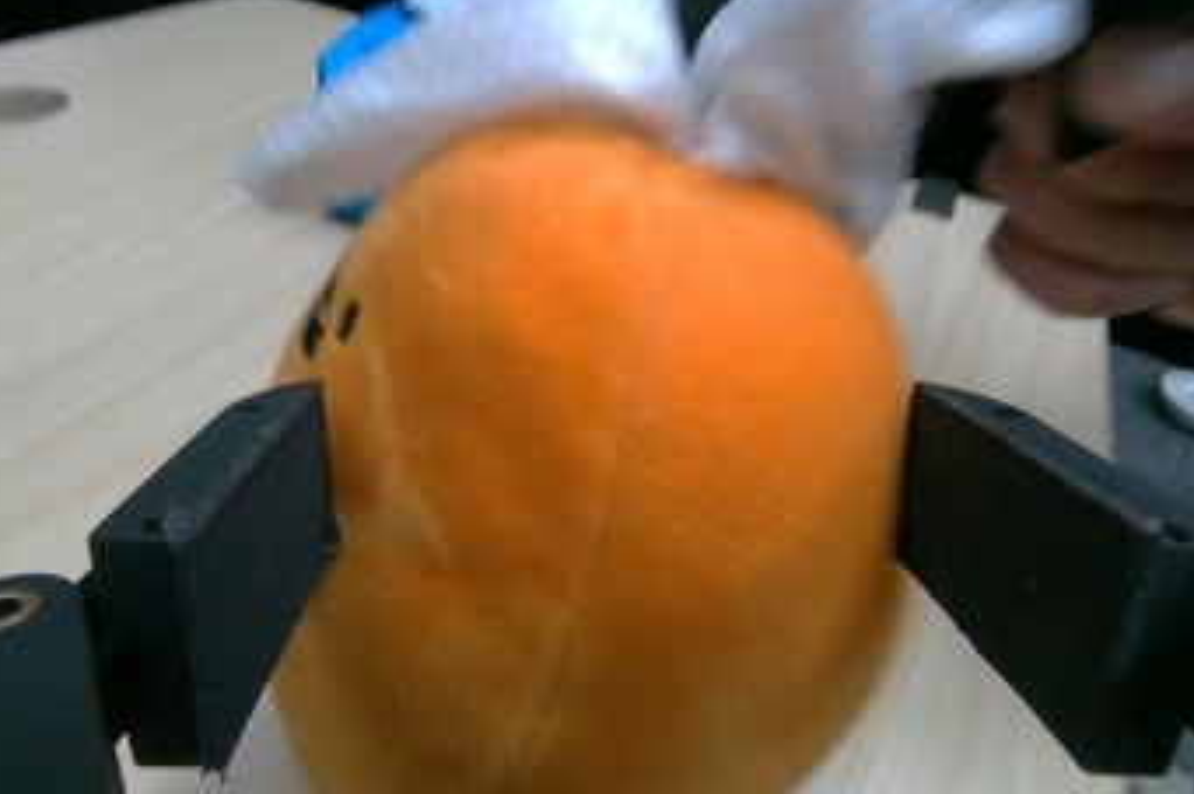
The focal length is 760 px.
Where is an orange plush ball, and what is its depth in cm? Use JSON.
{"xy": [593, 344], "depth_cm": 9.3}
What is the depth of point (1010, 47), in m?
0.101
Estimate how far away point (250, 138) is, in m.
0.388
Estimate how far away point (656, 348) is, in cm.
9.3
